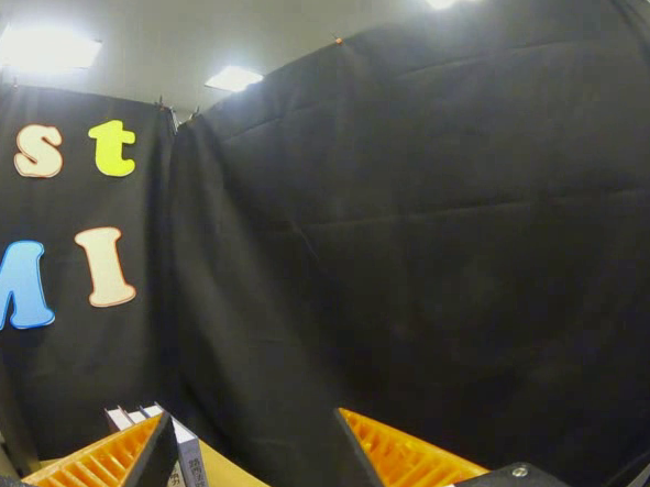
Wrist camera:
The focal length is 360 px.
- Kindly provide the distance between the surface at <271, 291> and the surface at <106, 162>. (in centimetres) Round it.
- 93 centimetres
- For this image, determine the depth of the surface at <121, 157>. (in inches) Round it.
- 52 inches
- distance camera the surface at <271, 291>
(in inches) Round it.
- 44 inches
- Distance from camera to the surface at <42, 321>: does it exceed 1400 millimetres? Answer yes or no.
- no
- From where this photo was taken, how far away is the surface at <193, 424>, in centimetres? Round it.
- 119 centimetres
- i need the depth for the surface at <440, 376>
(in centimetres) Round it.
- 75 centimetres
